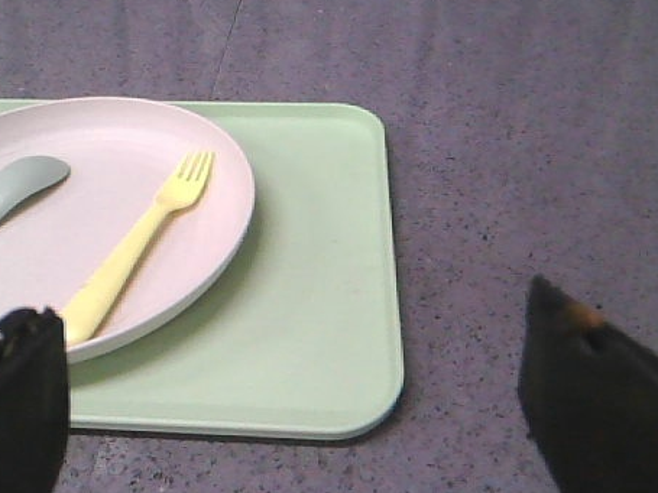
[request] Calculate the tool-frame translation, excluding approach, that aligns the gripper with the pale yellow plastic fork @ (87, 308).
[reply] 0.10 m left, 0.13 m down.
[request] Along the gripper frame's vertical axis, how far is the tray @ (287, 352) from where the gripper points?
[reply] 0.14 m down.
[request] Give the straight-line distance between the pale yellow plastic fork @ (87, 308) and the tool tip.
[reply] 0.27 m.
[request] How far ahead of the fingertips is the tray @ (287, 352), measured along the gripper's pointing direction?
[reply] 0.20 m.
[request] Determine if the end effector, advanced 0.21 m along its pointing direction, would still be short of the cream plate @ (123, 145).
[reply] Yes.
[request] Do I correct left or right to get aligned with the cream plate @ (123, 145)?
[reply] Left.
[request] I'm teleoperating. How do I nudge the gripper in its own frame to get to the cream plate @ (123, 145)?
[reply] 0.11 m left, 0.09 m down, 0.36 m forward.
